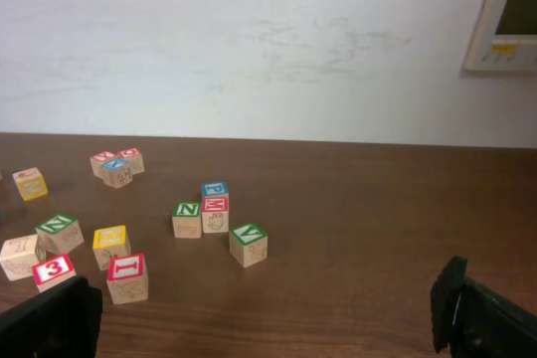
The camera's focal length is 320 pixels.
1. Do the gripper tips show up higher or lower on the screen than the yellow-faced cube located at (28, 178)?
Lower.
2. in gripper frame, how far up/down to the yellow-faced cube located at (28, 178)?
Down 0.107 meters.
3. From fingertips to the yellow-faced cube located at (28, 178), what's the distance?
0.448 meters.
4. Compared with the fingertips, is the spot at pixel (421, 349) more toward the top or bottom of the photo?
Bottom.
